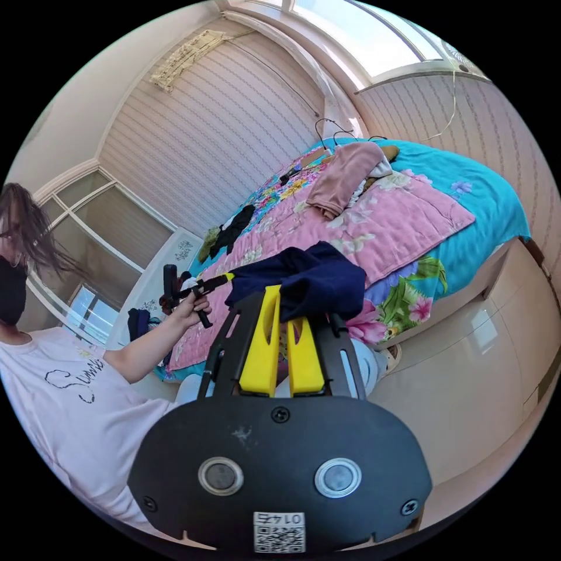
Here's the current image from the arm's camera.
point-to-point distance the surface at 381,208–the surface at 220,145 ... 86.9 inches
point-to-point distance the surface at 270,174–the surface at 211,223 ... 48.4 inches
point-to-point distance the surface at 204,345–the surface at 221,308 ... 8.6 inches
closer one (the surface at 307,215, the surface at 270,174) ... the surface at 307,215
